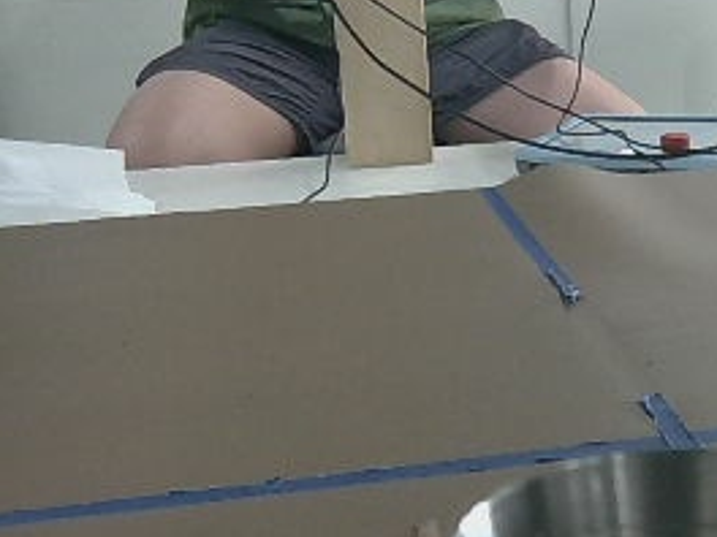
The spot at (389, 39) is at a depth of 1353 mm.
The distance between the lens and the spot at (647, 524) is 137 mm.
The camera is separated from the spot at (47, 20) by 2578 mm.
